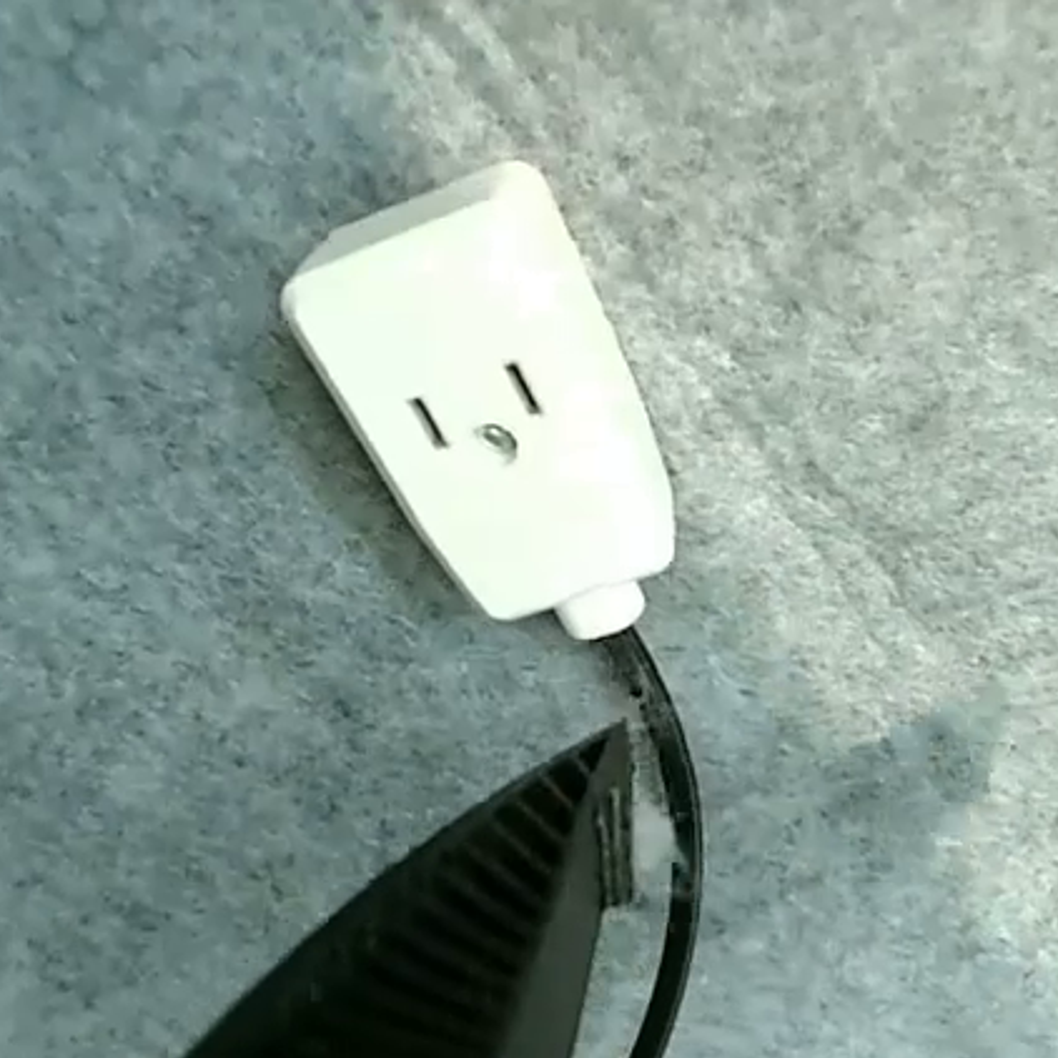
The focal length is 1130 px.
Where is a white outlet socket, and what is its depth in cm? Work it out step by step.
Pixel: (482, 404)
Endpoints: (393, 205), (601, 634)
Span in pixels = sqrt((601 - 393)^2 + (634 - 205)^2) = 477 px
Actual span ≈ 5.8 cm
Distance from the camera = focal length * actual span / span in pixels = 1130 * 5.8 / 477 = 13.7 cm
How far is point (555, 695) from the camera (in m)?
0.167
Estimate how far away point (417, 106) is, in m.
0.133
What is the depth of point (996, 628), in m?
0.161
